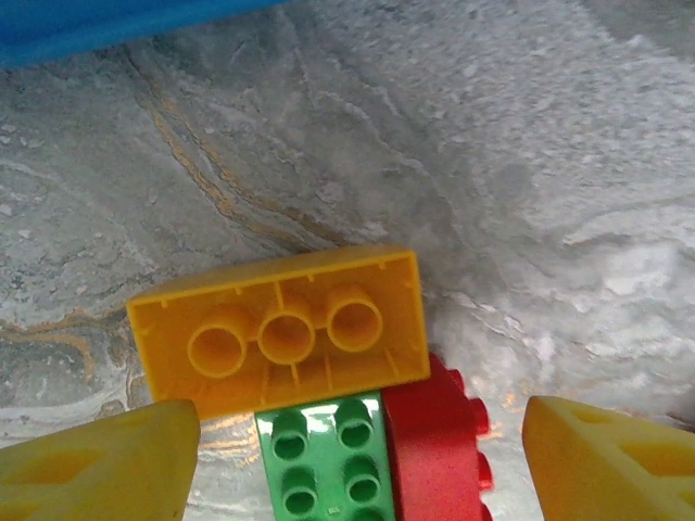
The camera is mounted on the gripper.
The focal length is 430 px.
Looking at the image, the green brick at (324, 447) is positioned relative to the orange lego at (305, 328) in this vertical direction: down.
Looking at the orange lego at (305, 328), you'd find the gripper off to the right in this shot.
